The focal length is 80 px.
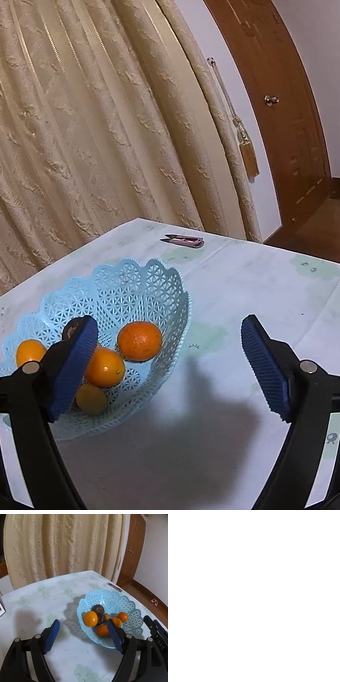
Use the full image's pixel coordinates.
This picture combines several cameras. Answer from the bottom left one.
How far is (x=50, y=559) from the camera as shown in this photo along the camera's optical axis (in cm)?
48.7

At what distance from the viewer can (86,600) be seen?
26.5 cm

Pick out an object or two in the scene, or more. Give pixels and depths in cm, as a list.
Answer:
- light blue lattice basket (129, 604): 26.7 cm
- table (39, 604): 28.5 cm
- small tan fruit (107, 616): 24.0 cm

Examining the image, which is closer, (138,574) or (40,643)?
(40,643)

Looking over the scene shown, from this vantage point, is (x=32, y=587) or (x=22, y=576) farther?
(x=22, y=576)

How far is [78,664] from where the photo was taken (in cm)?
14.7

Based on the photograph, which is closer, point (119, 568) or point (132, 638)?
point (132, 638)

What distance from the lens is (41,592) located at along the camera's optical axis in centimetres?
34.2

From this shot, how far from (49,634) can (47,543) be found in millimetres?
578

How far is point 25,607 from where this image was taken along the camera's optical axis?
263mm

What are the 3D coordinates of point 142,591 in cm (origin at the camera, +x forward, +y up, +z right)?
(195.7, 19.7, 180.9)

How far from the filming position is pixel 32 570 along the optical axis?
0.444 metres

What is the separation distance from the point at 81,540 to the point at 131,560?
1.436 m

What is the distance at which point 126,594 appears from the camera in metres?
0.390

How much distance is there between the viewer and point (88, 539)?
593mm

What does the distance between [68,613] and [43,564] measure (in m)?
0.532

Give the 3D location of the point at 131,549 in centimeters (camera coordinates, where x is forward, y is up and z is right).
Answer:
(119.6, 100.4, 97.6)

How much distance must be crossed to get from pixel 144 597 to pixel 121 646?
2413mm
